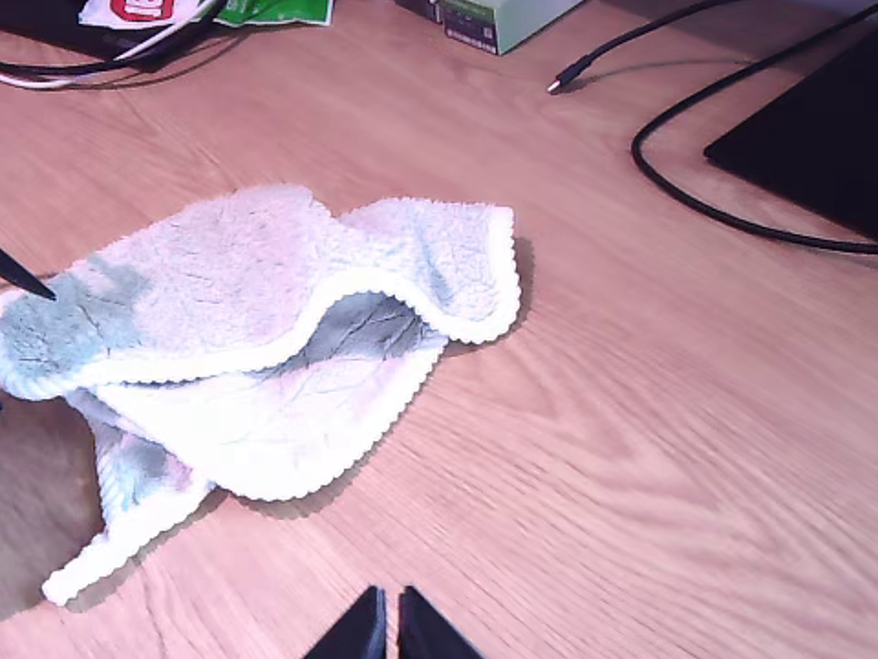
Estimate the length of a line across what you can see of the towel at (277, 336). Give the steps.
Real size: about 20.8 cm
Opposite edges: (88, 422), (511, 231)
Apparent size = sqrt((511 - 88)^2 + (422 - 231)^2) = 464 px
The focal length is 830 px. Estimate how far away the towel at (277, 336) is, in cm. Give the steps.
Depth = focal length * real size / apparent size = 830 * 20.8 / 464 = 37.2 cm
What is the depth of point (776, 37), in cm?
46.6
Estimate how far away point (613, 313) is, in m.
0.362
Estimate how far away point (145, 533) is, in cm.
32.7
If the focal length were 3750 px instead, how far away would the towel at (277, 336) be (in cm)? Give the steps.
Depth = focal length * real size / apparent size = 3750 * 20.8 / 464 = 168.1 cm
